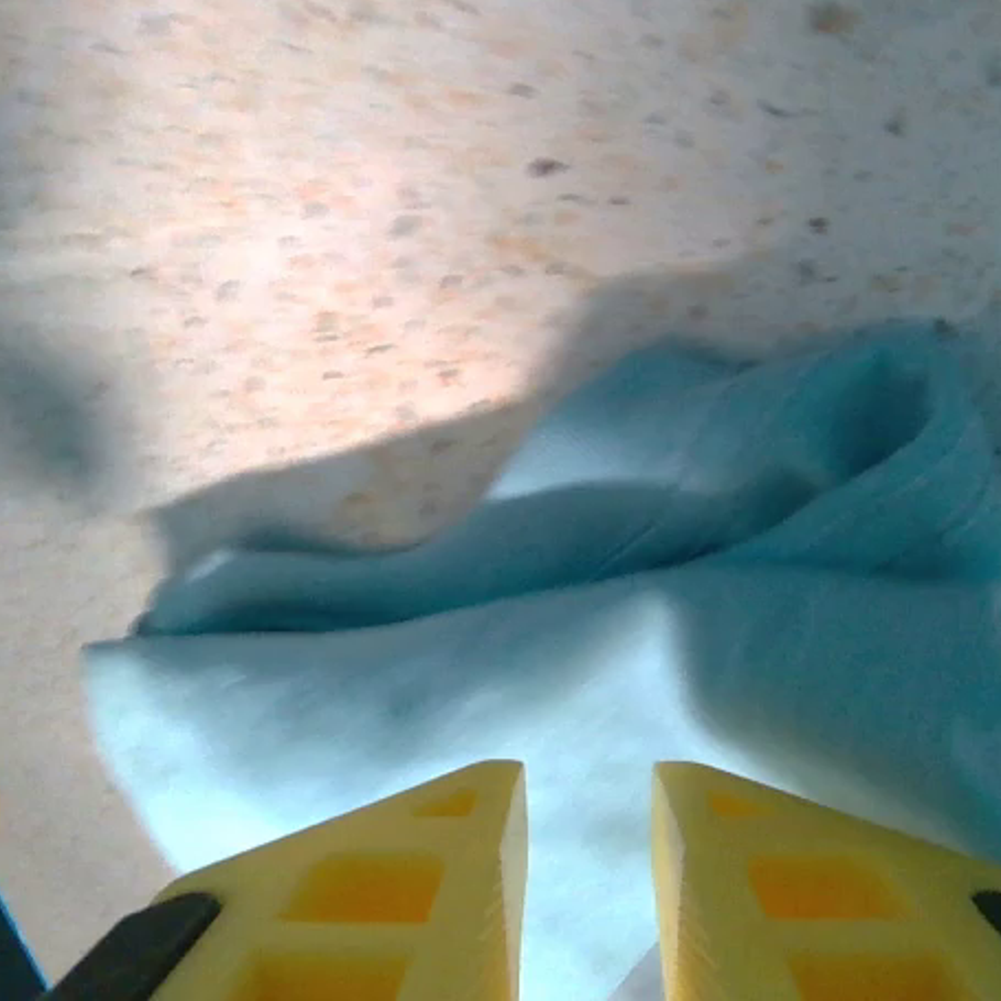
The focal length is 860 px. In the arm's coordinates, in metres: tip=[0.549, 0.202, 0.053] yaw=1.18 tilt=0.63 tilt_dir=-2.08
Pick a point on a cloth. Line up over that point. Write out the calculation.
Cloth: pixel (764, 573)
Going straight down, the gripper lands at: (669, 718)
Gap right in the picture ~ 0.008 m
Gap up in the picture ~ 0.020 m
Picture right, in the arm's axes = (cos(yaw), sin(yaw)) = (cos(1.18), sin(1.18)) = (0.381, 0.925)
Picture up, in the arm's axes = (-sin(yaw), cos(yaw)) = (-0.925, 0.381)
Move = gap right * picture right + gap up * picture up = 0.008 * (0.381, 0.925) + 0.020 * (-0.925, 0.381) = (-0.015, 0.015) m
Goal = tip + move = (0.549, 0.202) + (-0.015, 0.015) = (0.534, 0.217) m
Length of the move = sqrt((-0.015)**2 + 0.015**2) = 0.021 m
Lined up already (within 0.02 m)? 0.021 >= 0.02, so no
